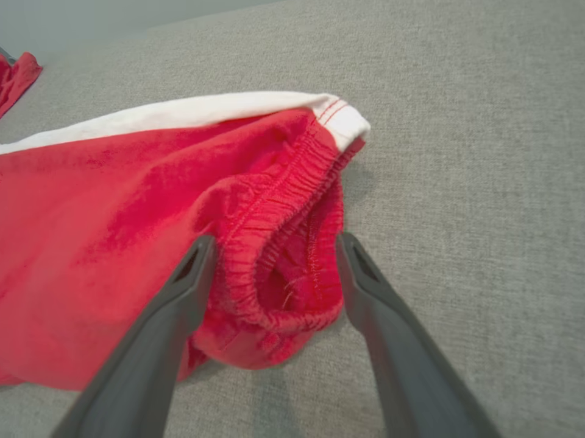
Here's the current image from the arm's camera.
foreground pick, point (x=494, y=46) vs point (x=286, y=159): point (x=286, y=159)
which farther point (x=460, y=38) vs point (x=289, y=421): point (x=460, y=38)
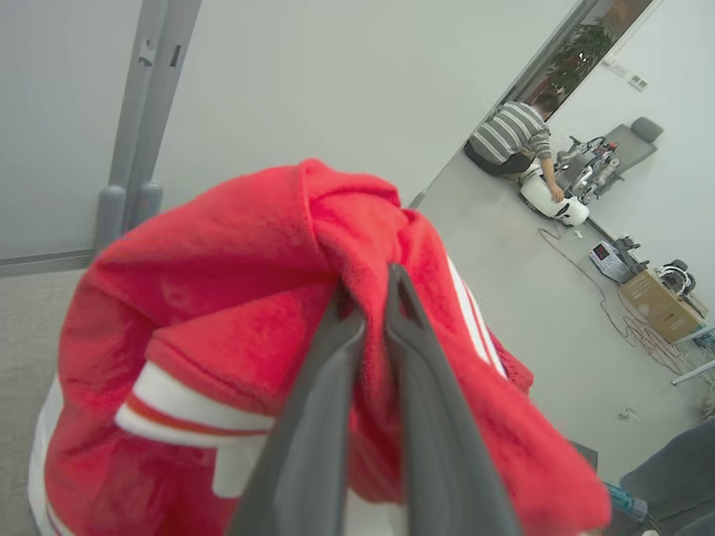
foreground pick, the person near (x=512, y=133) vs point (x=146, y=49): point (x=146, y=49)
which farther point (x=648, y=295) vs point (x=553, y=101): point (x=553, y=101)
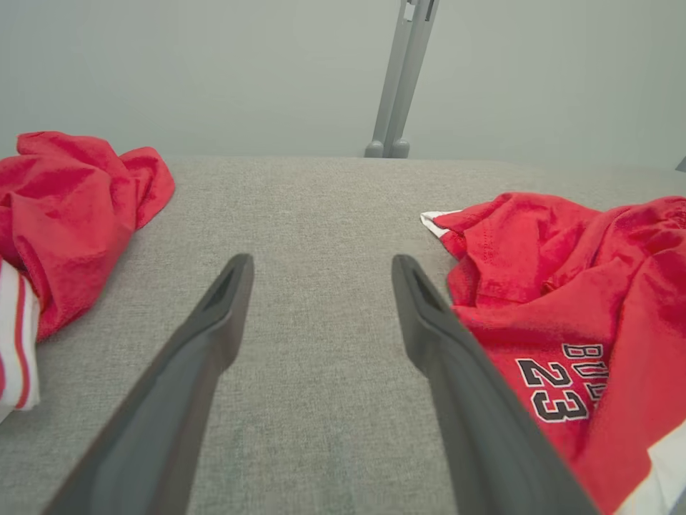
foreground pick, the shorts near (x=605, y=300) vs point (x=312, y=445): point (x=312, y=445)
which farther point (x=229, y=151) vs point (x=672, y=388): point (x=229, y=151)
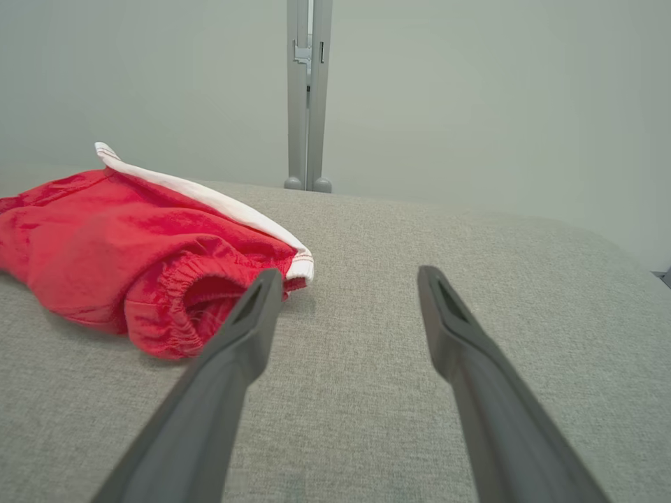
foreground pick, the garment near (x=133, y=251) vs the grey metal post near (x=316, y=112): the garment
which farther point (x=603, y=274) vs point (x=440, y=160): point (x=440, y=160)
